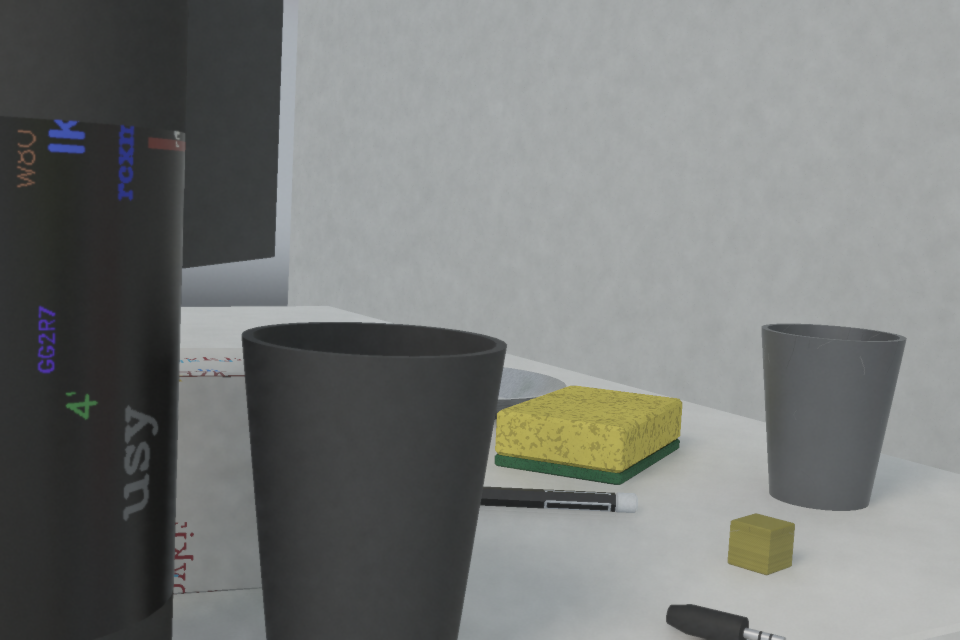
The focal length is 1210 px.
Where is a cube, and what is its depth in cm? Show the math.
Pixel: (761, 543)
Edges: (729, 541), (792, 547)
Span in pixels = sqrt((792 - 729)**2 + (547 - 541)**2) = 63 px
Real span ~ 2.5 cm
Depth = focal length * real span / span in pixels = 1210 * 2.5 / 63 = 48.0 cm
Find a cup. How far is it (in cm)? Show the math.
Pixel: (827, 411)
Edges: (765, 412), (886, 423)
Span in pixels = sqrt((886 - 765)**2 + (423 - 412)**2) = 121 px
Real span ~ 5.6 cm
Depth = focal length * real span / span in pixels = 1210 * 5.6 / 121 = 56.0 cm
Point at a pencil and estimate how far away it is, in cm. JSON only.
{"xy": [559, 499], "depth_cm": 55.1}
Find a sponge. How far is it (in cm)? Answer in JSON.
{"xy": [588, 433], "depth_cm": 61.1}
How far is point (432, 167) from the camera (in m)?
4.67
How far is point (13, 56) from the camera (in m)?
0.25
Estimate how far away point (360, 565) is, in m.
0.32
